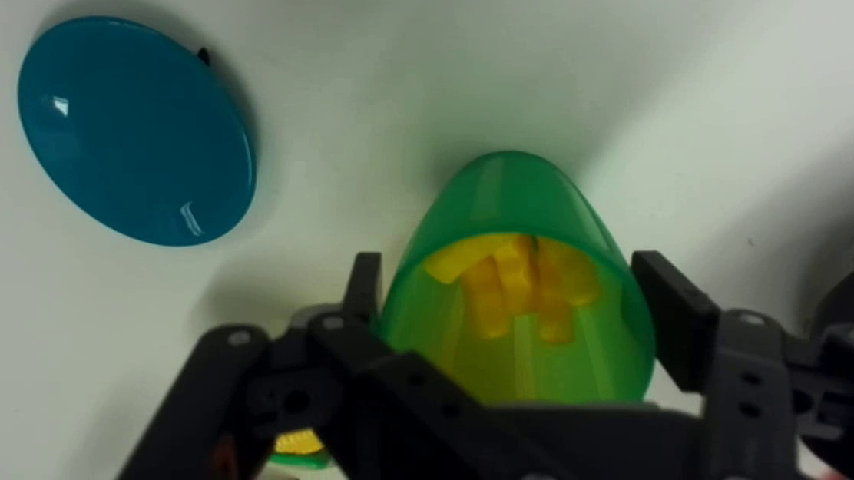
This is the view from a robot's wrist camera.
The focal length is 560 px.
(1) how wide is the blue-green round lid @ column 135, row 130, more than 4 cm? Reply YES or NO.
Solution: YES.
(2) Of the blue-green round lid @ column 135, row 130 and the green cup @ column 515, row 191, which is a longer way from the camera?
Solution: blue-green round lid
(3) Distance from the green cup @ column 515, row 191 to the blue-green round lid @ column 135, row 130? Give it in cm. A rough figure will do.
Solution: 15
